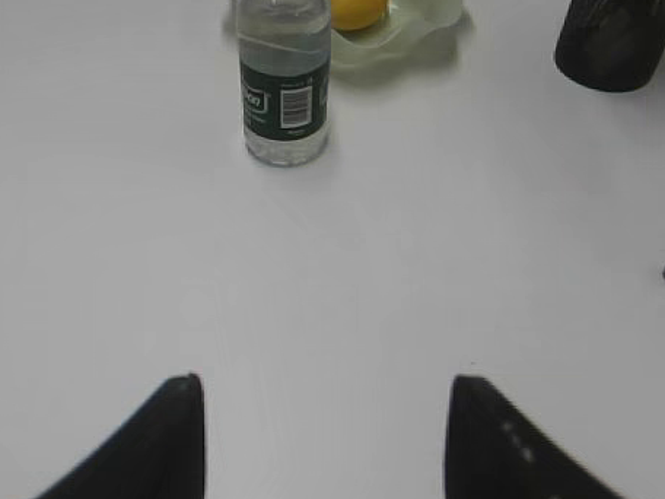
How far back from the lens is the spot at (96, 323)? (Unit: mm)
Answer: Approximately 406 mm
How far off is the spot at (467, 336) from whoever took this picture? (Unit: mm)
Answer: Approximately 411 mm
How far is the spot at (96, 323) from the spot at (463, 113)? (Unit: mm)
Answer: Approximately 305 mm
whats closer to the camera the spot at (255, 241) or the spot at (218, 101)
Answer: The spot at (255, 241)
Quick check: how far is the spot at (218, 101) from the spot at (467, 336)? (Unit: mm)
Answer: Approximately 263 mm
